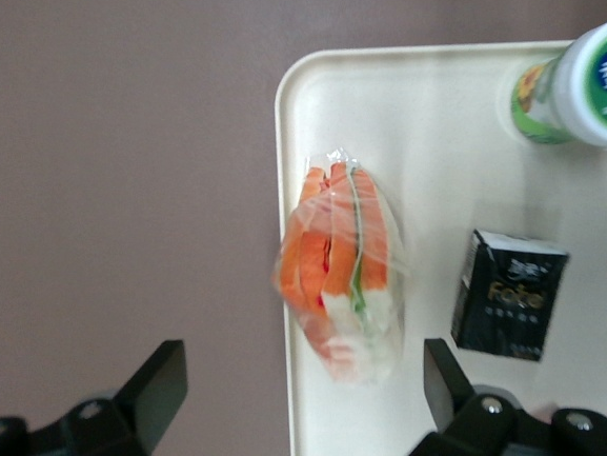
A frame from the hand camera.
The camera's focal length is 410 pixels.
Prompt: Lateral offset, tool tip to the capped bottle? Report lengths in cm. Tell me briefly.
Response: 11.9 centimetres to the right, approximately.

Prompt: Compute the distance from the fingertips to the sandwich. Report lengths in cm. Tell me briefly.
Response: Close to 3.4 centimetres.

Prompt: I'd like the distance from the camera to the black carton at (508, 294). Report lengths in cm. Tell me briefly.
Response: About 24.1 centimetres.

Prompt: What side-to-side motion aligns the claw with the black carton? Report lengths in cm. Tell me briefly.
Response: Best guess: 11.4 centimetres to the right.

